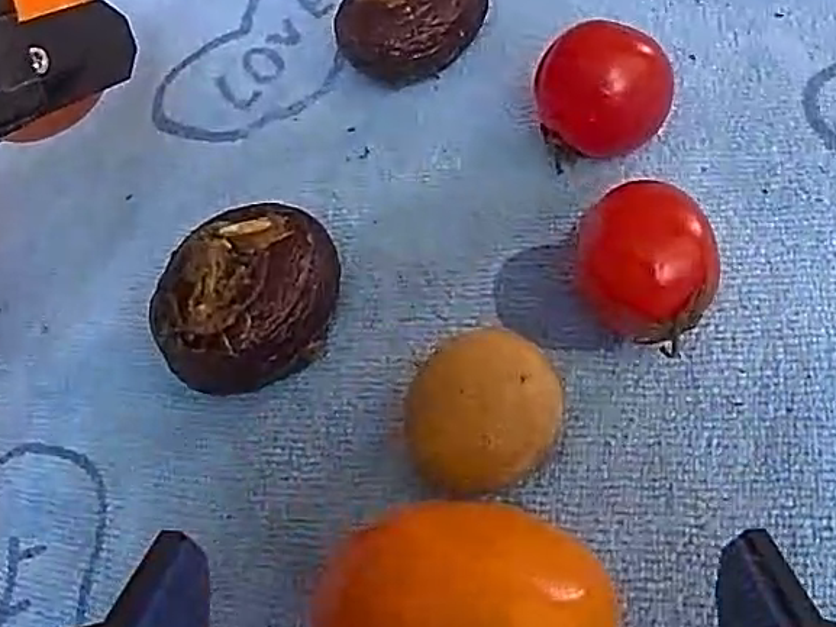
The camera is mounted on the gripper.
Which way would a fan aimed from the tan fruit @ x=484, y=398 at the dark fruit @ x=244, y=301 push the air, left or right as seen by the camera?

Left

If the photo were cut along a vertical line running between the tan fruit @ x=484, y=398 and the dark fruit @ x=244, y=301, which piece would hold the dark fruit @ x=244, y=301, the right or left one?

Left

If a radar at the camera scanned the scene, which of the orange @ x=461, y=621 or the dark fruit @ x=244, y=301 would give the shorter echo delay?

The orange

